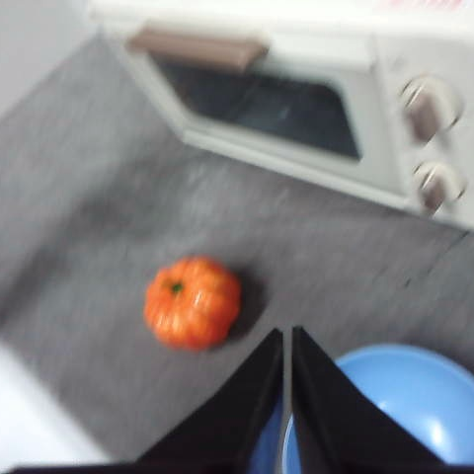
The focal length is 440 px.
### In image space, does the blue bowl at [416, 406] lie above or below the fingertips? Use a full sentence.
The blue bowl at [416, 406] appears below the fingertips in the photo.

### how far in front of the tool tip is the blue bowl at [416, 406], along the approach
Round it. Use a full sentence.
Ignoring sideways offset, the blue bowl at [416, 406] is ahead of the fingertips along the gripper's pointing direction by 14 centimeters.

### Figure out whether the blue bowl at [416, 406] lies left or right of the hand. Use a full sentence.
To center on the blue bowl at [416, 406], the arm must translate right.

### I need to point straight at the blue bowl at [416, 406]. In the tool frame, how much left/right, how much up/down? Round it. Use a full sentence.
The in-plane displacement from the gripper axis to the blue bowl at [416, 406] amounts to 9 centimeters to the right and 15 centimeters down.

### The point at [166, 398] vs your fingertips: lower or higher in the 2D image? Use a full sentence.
The point at [166, 398] is lower in the 2D image.

